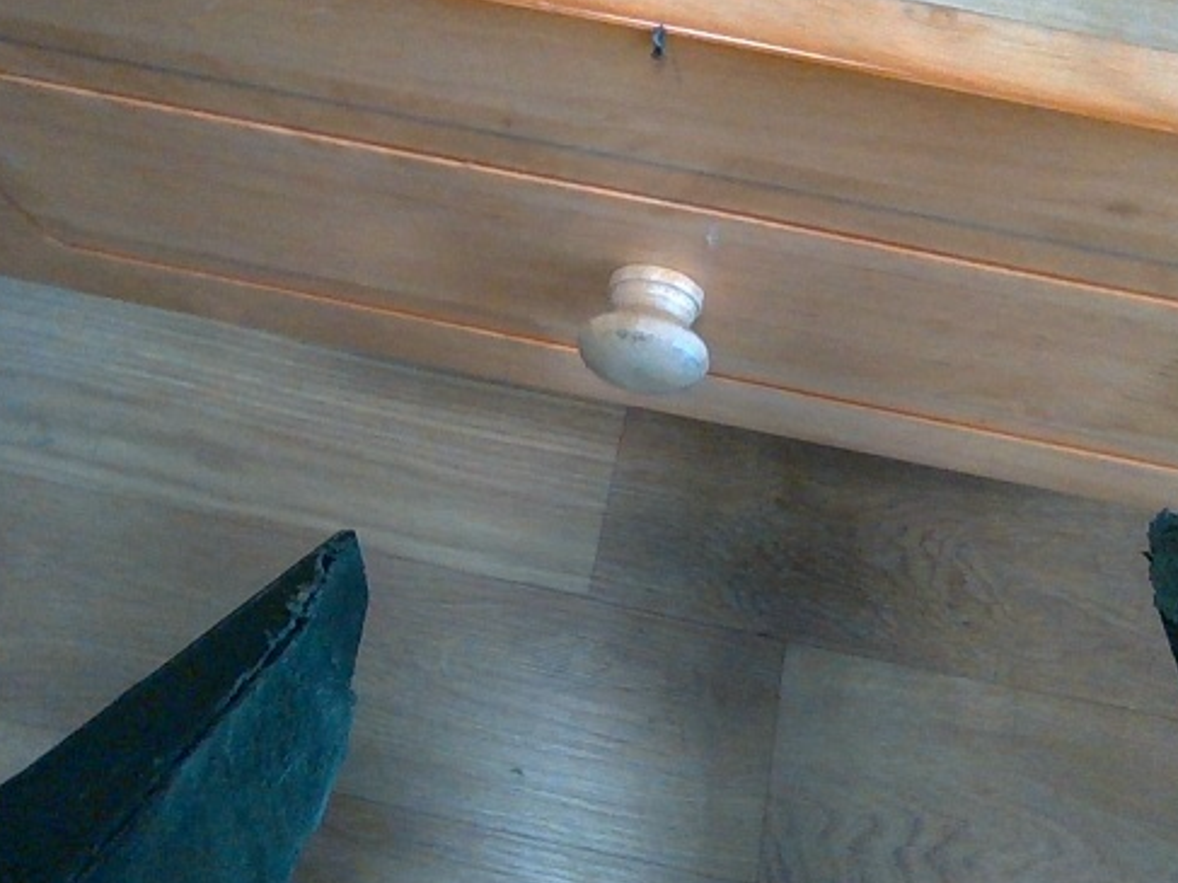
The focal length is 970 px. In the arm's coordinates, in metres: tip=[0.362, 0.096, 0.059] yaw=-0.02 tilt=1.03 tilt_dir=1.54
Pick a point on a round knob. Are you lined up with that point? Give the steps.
Round knob: pixel (644, 325)
Spot straight below the gripper: (655, 796)
Gap right in the image ≈ -0.011 m
Gap up in the image ≈ 0.057 m
Image right, in the arm's axes = (cos(yaw), sin(yaw)) = (cos(-0.02), sin(-0.02)) = (1.000, -0.020)
Image up, in the arm's axes = (-sin(yaw), cos(yaw)) = (0.020, 1.000)
Move = gap right × image right + gap up × image up = -0.011 × (1.000, -0.020) + 0.057 × (0.020, 1.000) = (-0.010, 0.057) m
New position = tip + move = (0.362, 0.096) + (-0.010, 0.057) = (0.352, 0.153) m
Length of the move = √((-0.010)² + 0.057²) = 0.058 m
Lined up (within 0.02 m)? 0.058 ≥ 0.02, so no
